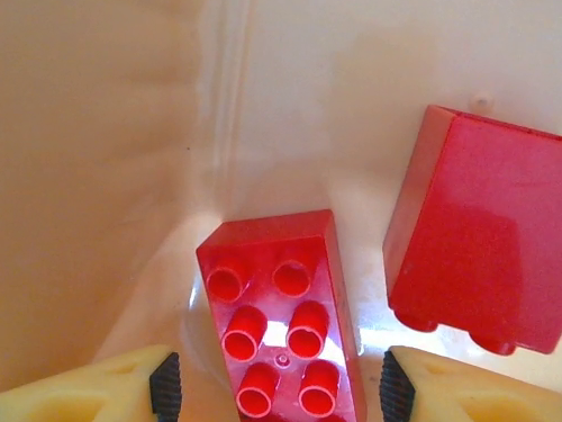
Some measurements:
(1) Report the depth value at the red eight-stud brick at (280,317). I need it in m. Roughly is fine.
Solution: Estimated at 0.10m.
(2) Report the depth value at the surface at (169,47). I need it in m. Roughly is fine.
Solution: Estimated at 0.09m.
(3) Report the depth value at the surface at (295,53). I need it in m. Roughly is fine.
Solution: Estimated at 0.10m.
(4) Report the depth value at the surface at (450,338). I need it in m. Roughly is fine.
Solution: Estimated at 0.12m.
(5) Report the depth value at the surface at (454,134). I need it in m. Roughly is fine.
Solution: Estimated at 0.07m.
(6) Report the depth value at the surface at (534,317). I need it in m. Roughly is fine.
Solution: Estimated at 0.08m.
